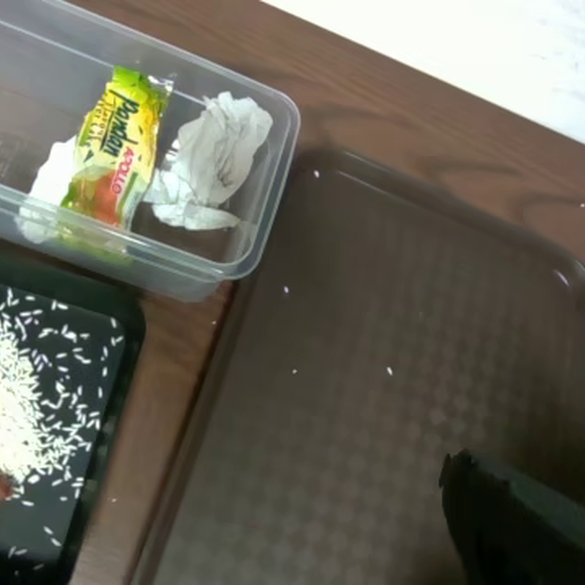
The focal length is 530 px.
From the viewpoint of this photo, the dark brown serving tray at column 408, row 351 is 40.7cm away.
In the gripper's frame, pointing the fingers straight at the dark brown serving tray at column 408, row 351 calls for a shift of 14.9cm to the right and 14.7cm down.
